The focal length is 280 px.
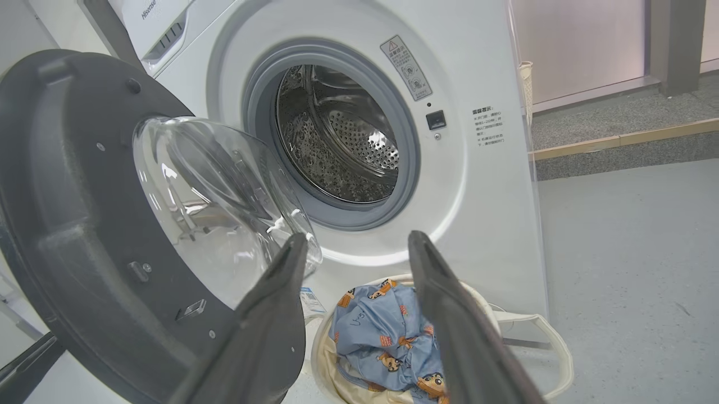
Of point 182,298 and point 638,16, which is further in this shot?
point 638,16

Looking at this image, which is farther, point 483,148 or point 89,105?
point 483,148

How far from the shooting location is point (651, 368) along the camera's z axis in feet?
1.429

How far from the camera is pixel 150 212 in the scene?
232 millimetres

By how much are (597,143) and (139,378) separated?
1137 mm

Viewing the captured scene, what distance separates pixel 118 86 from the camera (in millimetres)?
256

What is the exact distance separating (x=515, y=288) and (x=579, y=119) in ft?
2.803

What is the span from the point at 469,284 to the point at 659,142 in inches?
31.50

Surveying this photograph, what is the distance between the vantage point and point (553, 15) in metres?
0.987

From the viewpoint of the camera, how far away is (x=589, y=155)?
0.854 metres

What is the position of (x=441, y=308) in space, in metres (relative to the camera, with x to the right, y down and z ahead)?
(0.023, 0.030, 0.076)

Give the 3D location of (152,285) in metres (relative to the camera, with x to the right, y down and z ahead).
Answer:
(-0.148, 0.061, 0.198)

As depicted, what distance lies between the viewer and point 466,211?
1.367 feet

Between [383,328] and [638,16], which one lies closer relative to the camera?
[383,328]

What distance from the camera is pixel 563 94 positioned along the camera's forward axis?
110.6 centimetres

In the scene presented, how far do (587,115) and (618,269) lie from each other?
2.082 ft

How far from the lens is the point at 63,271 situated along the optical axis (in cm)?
16.0
